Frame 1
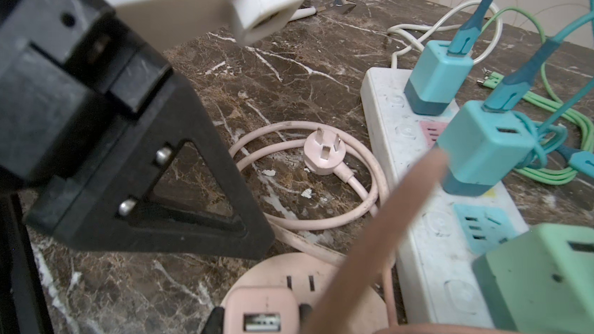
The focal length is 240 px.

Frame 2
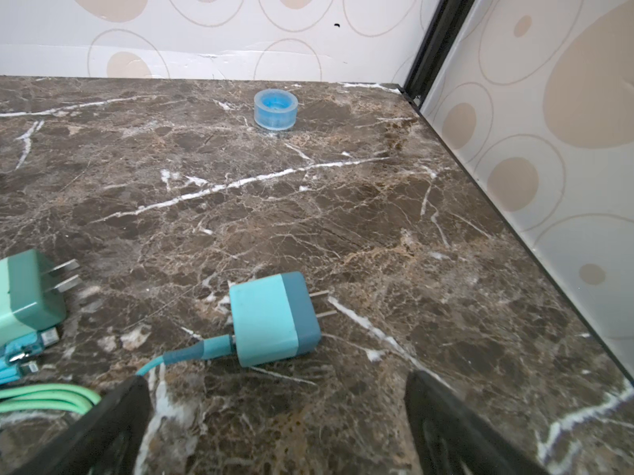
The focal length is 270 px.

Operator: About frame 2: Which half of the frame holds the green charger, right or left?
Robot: left
